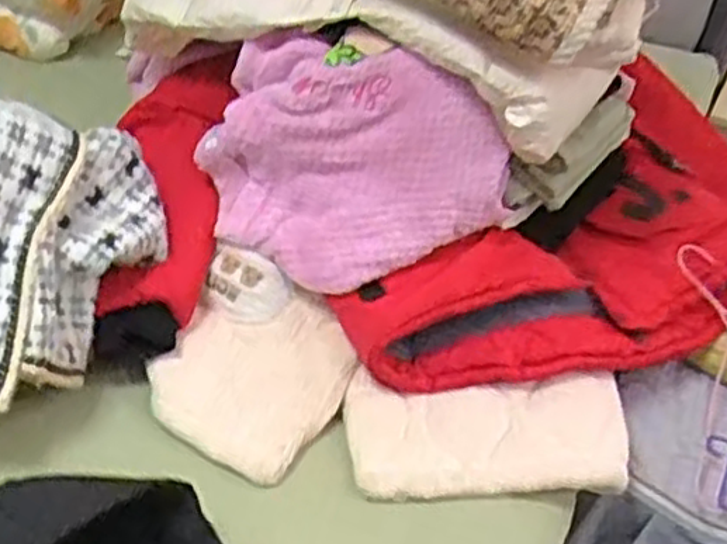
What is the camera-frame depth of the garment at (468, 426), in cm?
87.1
